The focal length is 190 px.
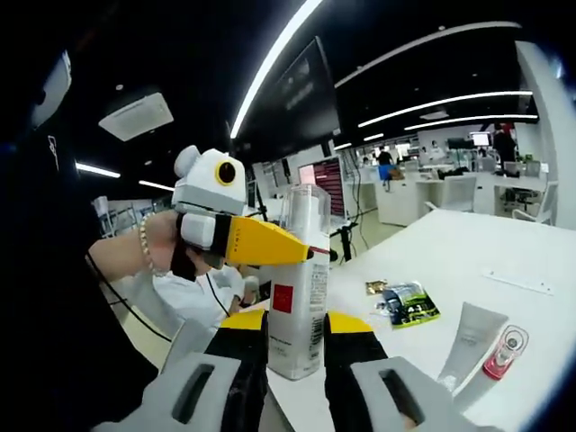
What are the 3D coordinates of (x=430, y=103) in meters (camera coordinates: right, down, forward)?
(3.308, -3.069, 3.174)

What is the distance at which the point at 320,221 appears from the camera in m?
0.113

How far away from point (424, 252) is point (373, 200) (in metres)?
3.473

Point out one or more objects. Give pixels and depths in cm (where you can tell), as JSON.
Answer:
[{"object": "small gold packet", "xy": [375, 286], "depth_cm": 49.1}, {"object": "green sachet", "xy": [409, 304], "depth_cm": 36.8}, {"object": "white bottle", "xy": [301, 306], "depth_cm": 9.4}, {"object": "white table", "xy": [468, 252]}, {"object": "white tube", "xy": [472, 346]}]

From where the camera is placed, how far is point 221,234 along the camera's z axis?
116 mm

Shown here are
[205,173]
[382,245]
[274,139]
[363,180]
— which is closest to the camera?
[205,173]

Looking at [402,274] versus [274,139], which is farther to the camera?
[274,139]

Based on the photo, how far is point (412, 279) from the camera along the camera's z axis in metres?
0.463

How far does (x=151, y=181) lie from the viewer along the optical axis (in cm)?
386.4

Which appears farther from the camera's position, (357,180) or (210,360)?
(357,180)

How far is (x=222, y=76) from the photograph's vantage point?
1.801m

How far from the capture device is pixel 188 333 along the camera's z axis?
232 millimetres

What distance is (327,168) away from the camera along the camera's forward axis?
2.320ft

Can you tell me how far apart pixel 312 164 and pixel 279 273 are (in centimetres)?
74.9

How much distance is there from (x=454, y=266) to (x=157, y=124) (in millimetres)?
3396

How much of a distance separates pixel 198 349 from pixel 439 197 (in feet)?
9.451

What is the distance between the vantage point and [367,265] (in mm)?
620

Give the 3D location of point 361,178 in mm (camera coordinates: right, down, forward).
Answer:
(1181, -877, 3416)
